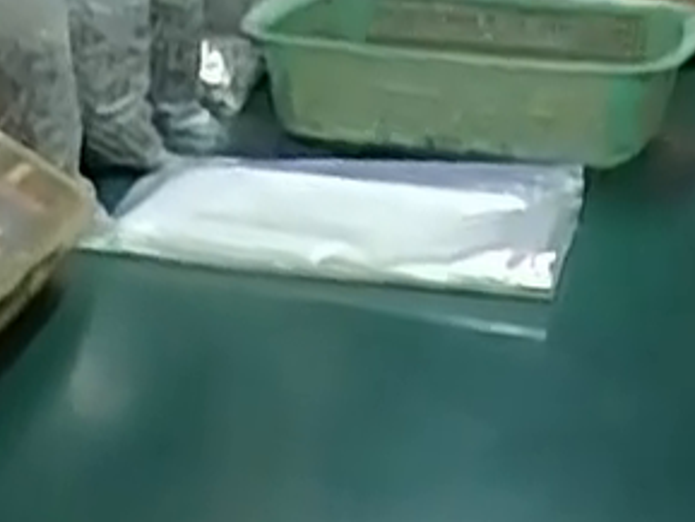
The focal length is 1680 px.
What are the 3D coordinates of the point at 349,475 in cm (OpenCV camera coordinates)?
(0.1, 8.6, 67.2)

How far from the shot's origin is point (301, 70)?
1.08 m

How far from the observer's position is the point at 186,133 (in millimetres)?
1107

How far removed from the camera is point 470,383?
2.517ft

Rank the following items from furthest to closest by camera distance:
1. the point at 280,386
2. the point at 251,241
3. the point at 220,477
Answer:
the point at 251,241, the point at 280,386, the point at 220,477

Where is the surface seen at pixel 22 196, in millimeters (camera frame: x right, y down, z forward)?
(-155, -31, 814)

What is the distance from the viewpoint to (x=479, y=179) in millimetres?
989

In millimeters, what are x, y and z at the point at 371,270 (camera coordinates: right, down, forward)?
(13, 5, 879)

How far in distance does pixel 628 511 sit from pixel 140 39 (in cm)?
53.3

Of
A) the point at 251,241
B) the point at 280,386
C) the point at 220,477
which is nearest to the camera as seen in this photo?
the point at 220,477

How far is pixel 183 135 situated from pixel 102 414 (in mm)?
382

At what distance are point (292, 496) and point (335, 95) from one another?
49.5 centimetres

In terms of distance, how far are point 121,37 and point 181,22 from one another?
0.354ft

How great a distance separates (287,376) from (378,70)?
35.6 centimetres

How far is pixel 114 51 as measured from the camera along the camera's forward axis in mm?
1017

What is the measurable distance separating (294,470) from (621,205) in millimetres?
420

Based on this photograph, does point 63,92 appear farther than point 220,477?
Yes

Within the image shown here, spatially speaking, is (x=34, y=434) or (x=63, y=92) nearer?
(x=34, y=434)

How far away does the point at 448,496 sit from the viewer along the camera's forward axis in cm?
64.7

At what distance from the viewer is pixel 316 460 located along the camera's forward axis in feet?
2.30

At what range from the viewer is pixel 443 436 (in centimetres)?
70.1

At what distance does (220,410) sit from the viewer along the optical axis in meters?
0.76
